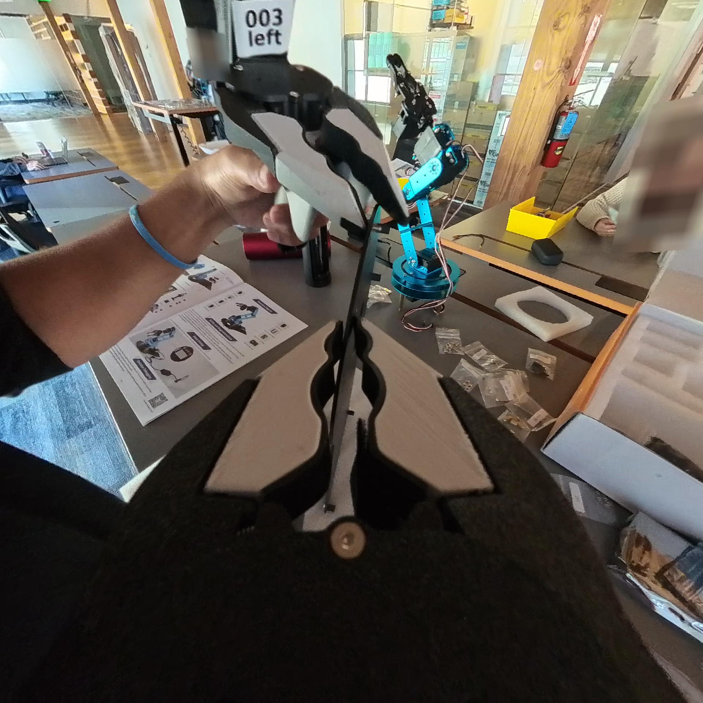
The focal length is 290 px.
For this image, determine the depth of the point at (487,280). [centimeters] Round it. Answer: Roughly 65 centimeters.
For this image, determine the depth of the point at (661,339). [centimeters] Round it. Answer: Roughly 41 centimeters.
For this image, determine the depth of the point at (209,373). [centimeters] Round it. Answer: Roughly 45 centimeters.
For this image, determine the depth of the point at (372,54). [centimeters] Round it. Answer: Roughly 410 centimeters.
